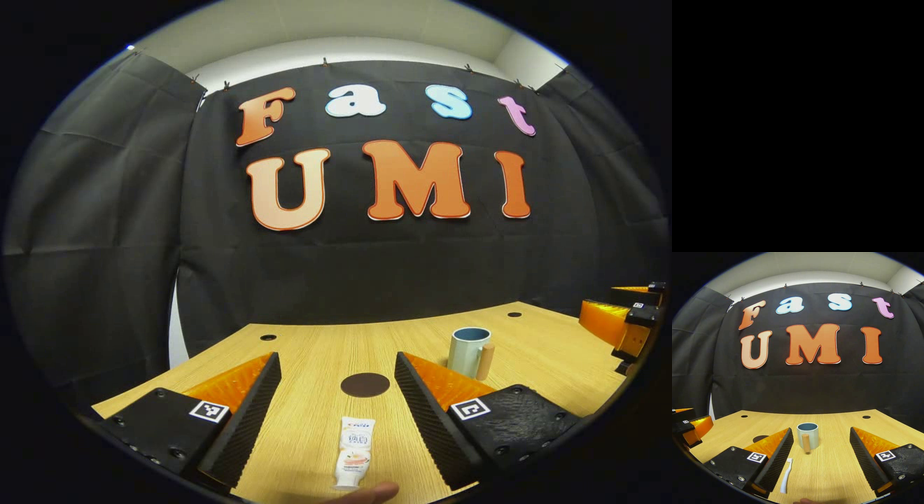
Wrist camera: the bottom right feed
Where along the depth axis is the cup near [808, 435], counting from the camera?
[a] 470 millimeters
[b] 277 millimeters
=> b
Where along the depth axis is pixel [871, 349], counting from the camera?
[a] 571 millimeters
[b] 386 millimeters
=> a
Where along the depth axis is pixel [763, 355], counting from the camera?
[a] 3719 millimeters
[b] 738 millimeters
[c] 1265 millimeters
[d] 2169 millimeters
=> b
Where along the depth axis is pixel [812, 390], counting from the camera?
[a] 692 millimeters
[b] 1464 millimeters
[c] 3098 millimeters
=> a
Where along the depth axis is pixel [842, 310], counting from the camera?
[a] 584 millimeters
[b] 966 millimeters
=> a
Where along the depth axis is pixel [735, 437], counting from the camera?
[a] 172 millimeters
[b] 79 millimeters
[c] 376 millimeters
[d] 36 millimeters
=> c
